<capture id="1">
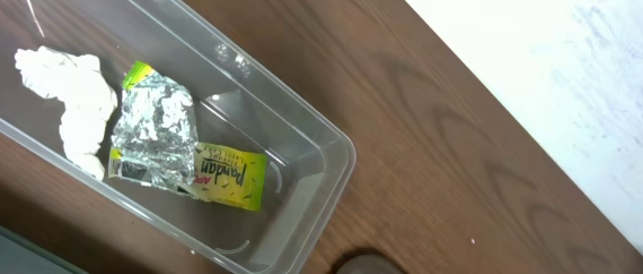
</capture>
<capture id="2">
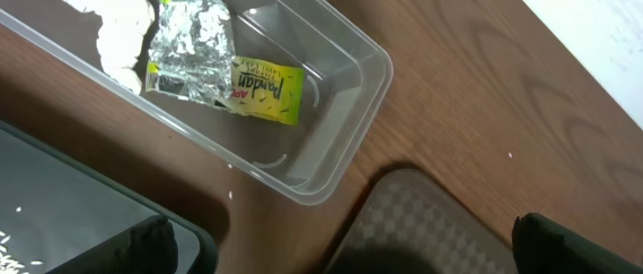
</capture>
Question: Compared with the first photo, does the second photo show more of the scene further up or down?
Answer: Down.

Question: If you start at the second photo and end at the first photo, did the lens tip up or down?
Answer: Up.

